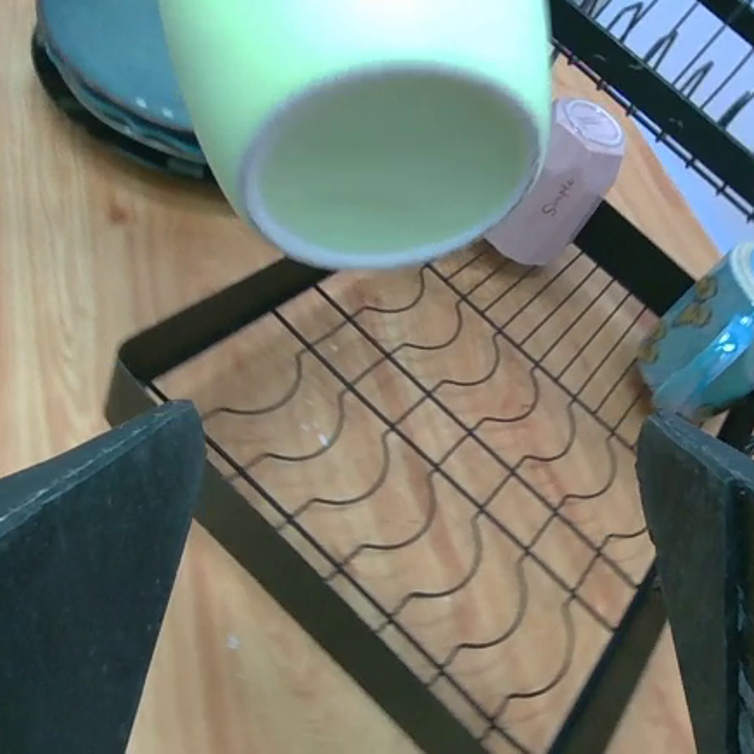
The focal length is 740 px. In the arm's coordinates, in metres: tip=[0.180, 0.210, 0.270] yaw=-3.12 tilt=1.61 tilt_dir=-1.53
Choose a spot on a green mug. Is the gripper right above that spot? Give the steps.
Green mug: at (360, 31)
Where the gripper would land: (192, 735)
Offset right in the picture ~ -0.034 m (measured in the arm's xy plane; from this camera angle, the point appears right of the landing spot)
Offset up in the picture ~ 0.028 m
Picture right, in the arm's axes = (cos(yaw), sin(yaw)) = (cos(-3.12), sin(-3.12)) = (-1.000, -0.022)
Picture up, in the arm's axes = (-sin(yaw), cos(yaw)) = (0.022, -1.000)
Move = offset right * picture right + offset up * picture up = -0.034 * (-1.000, -0.022) + 0.028 * (0.022, -1.000) = (0.035, -0.027) m
Target = tip + move = (0.180, 0.210) + (0.035, -0.027) = (0.215, 0.183) m
Distance to move = sqrt(0.035**2 + (-0.027)**2) = 0.044 m
Lined up (within 0.02 m)? 0.044 >= 0.02, so no
